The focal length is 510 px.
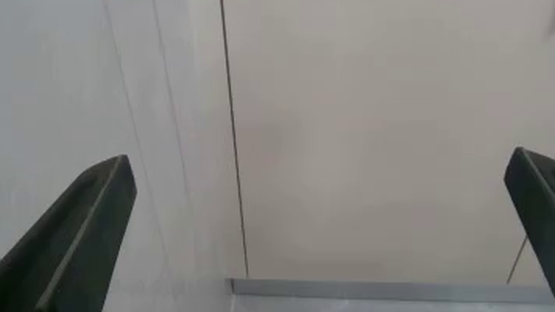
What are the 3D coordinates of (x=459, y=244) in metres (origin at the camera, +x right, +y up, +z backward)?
(0.258, -0.125, -0.711)

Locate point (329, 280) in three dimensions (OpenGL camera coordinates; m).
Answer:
(0.081, -0.191, -0.772)

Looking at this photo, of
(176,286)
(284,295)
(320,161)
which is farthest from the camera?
(284,295)

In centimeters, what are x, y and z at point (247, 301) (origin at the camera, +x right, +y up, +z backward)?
(-5.1, -24.7, -84.8)

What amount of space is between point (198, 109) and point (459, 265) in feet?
1.472

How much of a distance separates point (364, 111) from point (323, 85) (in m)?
0.058

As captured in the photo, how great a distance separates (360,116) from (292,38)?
4.86 inches

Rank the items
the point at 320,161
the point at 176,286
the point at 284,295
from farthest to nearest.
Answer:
1. the point at 284,295
2. the point at 320,161
3. the point at 176,286

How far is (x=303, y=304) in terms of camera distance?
0.843 m

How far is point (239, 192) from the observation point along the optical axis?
66.8cm

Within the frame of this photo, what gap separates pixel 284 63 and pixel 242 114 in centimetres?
8.2

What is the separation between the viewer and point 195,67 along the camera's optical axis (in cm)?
55.2

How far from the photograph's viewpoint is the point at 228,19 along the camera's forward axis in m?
0.526

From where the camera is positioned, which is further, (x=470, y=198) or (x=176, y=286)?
(x=470, y=198)

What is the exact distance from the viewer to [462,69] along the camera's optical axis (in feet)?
1.804

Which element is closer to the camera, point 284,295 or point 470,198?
point 470,198

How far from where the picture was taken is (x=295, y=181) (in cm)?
65.3

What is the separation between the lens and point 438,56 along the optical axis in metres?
0.542

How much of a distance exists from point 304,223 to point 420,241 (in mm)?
166

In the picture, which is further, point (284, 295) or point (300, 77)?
point (284, 295)

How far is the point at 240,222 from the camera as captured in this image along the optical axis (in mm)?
703

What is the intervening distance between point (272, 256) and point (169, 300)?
30.4cm

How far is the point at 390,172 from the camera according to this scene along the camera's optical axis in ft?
2.093
